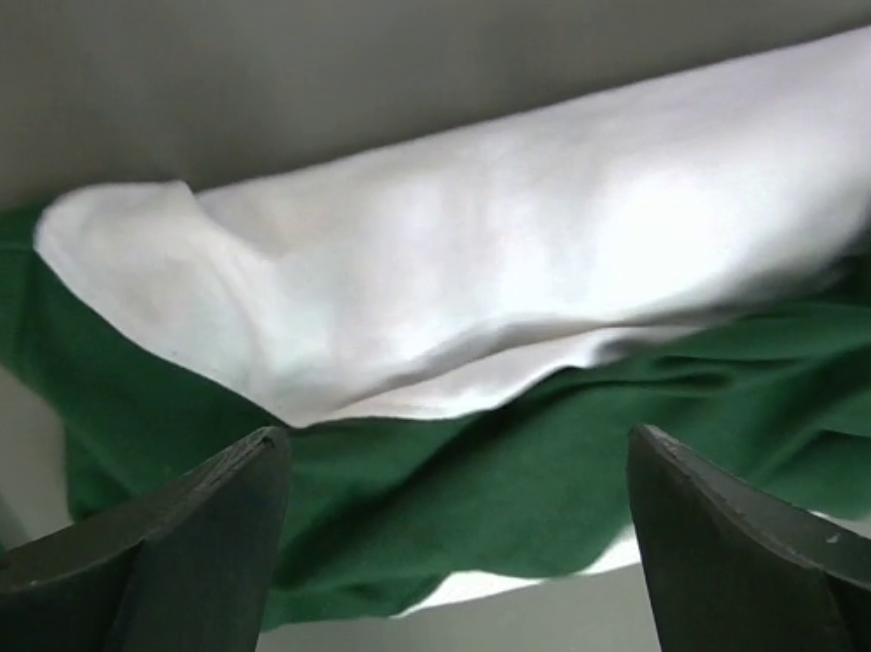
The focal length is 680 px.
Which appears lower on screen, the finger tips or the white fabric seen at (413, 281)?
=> the finger tips
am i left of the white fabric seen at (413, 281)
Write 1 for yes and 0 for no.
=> 0
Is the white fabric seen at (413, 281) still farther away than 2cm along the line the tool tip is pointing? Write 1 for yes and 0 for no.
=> 1
